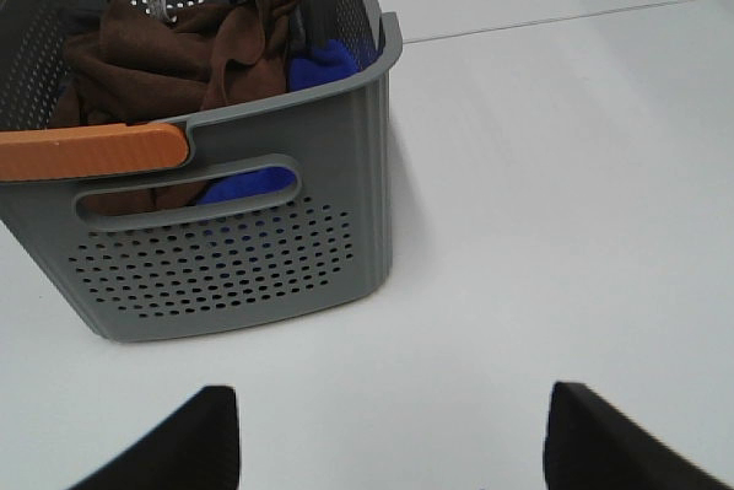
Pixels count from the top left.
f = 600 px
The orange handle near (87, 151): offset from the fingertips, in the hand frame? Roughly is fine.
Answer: 14cm to the left / 2cm up / 19cm forward.
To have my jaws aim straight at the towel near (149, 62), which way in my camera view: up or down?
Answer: Up.
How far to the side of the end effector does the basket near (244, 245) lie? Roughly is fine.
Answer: 9cm to the left.
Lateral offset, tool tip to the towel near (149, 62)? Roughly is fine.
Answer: 17cm to the left.
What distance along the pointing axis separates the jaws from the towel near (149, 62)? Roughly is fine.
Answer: ~38cm.
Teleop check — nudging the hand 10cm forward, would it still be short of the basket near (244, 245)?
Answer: Yes.
